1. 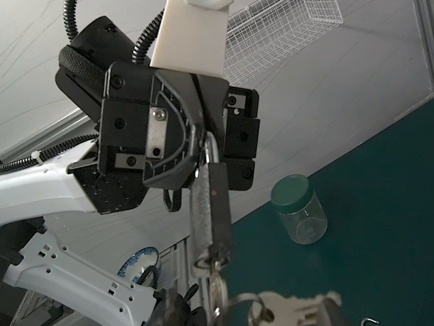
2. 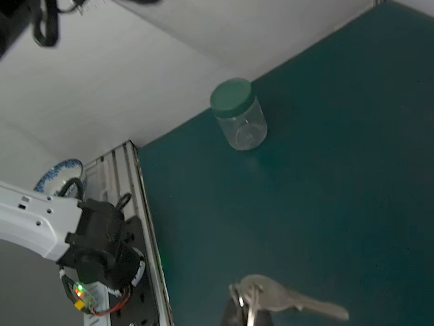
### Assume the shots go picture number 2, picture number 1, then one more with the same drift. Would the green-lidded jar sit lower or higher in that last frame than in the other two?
lower

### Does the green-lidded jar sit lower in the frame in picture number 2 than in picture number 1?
no

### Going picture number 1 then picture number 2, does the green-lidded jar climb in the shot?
yes

